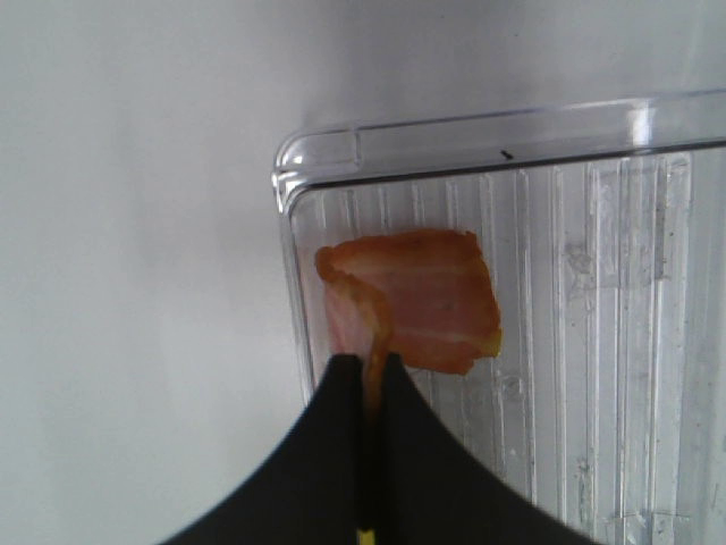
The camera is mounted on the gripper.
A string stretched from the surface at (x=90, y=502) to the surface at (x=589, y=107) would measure 0.220m.
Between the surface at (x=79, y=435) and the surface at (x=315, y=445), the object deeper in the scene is the surface at (x=79, y=435).
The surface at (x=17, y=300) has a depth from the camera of 0.186m.
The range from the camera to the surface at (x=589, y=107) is 0.177m.
